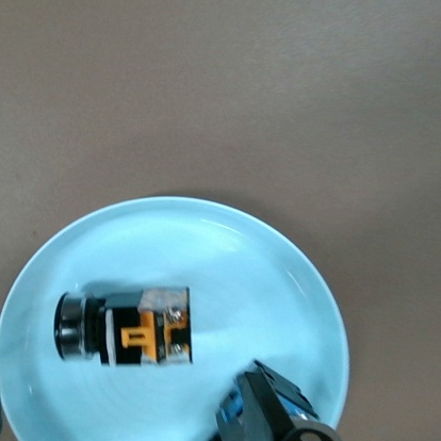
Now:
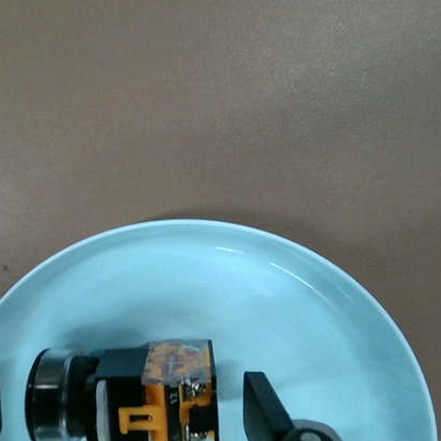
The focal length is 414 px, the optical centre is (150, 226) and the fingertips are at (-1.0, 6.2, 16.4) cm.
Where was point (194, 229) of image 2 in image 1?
[176, 204]
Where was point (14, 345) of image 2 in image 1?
[41, 294]
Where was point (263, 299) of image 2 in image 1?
[230, 259]
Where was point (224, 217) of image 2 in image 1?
[199, 196]
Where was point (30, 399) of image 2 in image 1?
[57, 326]
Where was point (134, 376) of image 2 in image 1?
[132, 307]
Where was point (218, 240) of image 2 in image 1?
[196, 213]
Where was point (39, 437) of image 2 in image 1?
[65, 352]
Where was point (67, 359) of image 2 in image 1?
[83, 299]
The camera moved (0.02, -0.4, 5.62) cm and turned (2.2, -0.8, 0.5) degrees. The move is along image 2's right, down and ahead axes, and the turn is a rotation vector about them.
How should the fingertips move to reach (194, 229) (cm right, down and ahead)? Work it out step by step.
Same point in image 1: (176, 204)
Lens distortion: small
Corrected for the turn = (176, 204) rotated by (-2.2, 0.8, -0.5) degrees = (182, 220)
Shift in x = 182 - 194 = -12 px
Pixels from centre = 182 - 150 = 32 px
Depth = (focal length · move right - pixels from centre · move ahead) / shift = (414 · 0.02 - 32 · 5.62) / (-12) = (8.28 - 179.84) / (-12) = -171.56 / (-12) = 14.3 cm
Right of the camera = (x - centre x) · depth / focal length = (194 - 150) · 14.3 / 414 = 1.5 cm
Down from the camera = (y - centre y) · depth / focal length = (229 - 226) · 14.3 / 414 = 0.1 cm
Offset = (right, down, depth) - fingertips = (1.5, 0.1, 14.3) - (-1.0, 6.2, 16.4) = (2.5, -6.1, -2.1) cm
Between the fingers? no
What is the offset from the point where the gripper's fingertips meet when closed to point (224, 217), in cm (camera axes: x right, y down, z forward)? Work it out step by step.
Same point in image 1: (199, 196)
Lens distortion: small
Corrected for the turn = (199, 196) rotated by (-2.2, 0.8, -0.5) degrees = (205, 211)
Shift in x = 205 - 224 = -19 px
Pixels from centre = 205 - 150 = 55 px
Depth = (focal length · move right - pixels from centre · move ahead) / shift = (414 · 0.02 - 55 · 5.62) / (-19) = (8.28 - 309.1) / (-19) = -300.82 / (-19) = 15.8 cm
Right of the camera = (x - centre x) · depth / focal length = (224 - 150) · 15.8 / 414 = 2.8 cm
Down from the camera = (y - centre y) · depth / focal length = (217 - 226) · 15.8 / 414 = -0.3 cm
Offset = (right, down, depth) - fingertips = (2.8, -0.3, 15.8) - (-1.0, 6.2, 16.4) = (3.8, -6.5, -0.6) cm
Between the fingers? no
